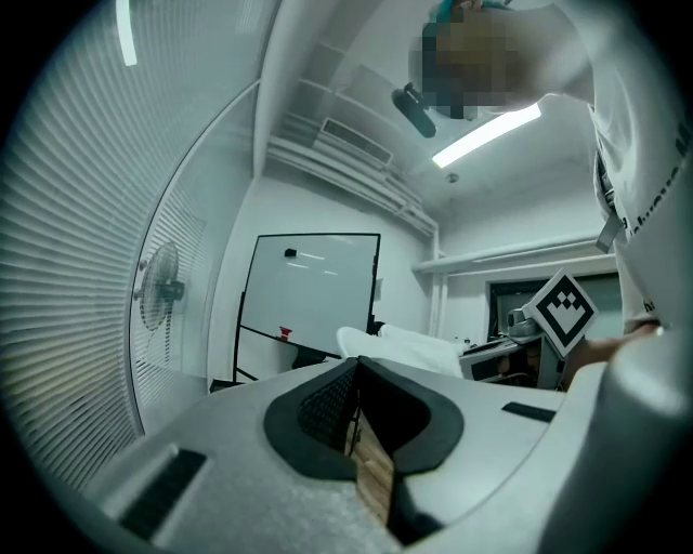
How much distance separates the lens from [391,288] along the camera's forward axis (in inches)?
99.93

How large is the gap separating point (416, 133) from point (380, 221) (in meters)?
1.378

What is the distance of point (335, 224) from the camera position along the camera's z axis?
7.172 feet

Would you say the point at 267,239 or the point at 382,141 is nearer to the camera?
the point at 267,239

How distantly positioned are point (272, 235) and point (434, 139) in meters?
2.237

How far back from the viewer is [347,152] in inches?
64.46

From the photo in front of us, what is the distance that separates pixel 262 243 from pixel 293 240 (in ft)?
1.189

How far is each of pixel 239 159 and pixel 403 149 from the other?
6.385ft

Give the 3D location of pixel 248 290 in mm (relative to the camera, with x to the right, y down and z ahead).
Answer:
(-944, 112, 1334)

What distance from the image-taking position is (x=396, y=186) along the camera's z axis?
86.23 inches

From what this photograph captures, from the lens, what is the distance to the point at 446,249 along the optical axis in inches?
108.42

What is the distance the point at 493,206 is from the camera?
81.39 inches

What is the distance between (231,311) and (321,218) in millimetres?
1565

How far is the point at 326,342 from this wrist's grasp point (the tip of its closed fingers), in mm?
1047

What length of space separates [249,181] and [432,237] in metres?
2.918

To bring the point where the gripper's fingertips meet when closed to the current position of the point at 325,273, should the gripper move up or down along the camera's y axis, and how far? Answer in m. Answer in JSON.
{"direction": "up", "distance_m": 0.090}

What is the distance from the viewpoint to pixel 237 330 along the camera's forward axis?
1.277 metres

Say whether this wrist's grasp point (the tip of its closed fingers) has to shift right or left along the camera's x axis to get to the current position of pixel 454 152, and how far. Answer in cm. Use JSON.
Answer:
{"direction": "right", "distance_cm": 106.8}

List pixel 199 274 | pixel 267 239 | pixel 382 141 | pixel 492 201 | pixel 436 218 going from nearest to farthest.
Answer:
pixel 199 274
pixel 267 239
pixel 382 141
pixel 492 201
pixel 436 218

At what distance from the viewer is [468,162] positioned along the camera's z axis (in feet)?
5.774

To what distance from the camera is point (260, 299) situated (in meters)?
1.277

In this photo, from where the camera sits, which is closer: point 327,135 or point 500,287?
point 327,135

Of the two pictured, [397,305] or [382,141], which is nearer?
[382,141]

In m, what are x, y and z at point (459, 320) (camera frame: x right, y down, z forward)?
(1.829, 0.733, 2.467)

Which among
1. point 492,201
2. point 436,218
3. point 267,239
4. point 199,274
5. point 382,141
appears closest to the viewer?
point 199,274

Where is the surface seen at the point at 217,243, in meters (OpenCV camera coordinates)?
(-1.052, -0.266, 1.042)

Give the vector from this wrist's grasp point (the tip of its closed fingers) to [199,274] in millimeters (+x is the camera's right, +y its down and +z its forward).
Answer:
(-1006, -79, 727)
